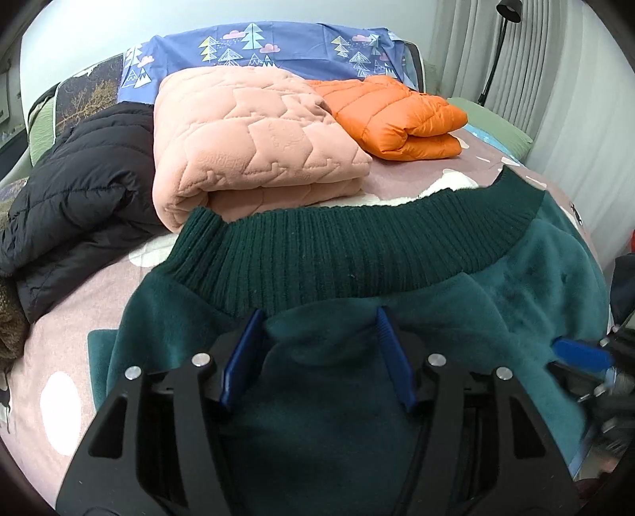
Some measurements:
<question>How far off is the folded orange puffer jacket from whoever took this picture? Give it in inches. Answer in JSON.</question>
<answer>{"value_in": 11.5}</answer>
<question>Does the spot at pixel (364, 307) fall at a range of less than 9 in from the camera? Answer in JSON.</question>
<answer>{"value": true}</answer>
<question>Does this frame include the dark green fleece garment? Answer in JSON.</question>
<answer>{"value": true}</answer>
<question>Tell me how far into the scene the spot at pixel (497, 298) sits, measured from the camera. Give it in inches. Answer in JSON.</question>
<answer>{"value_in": 5.7}</answer>
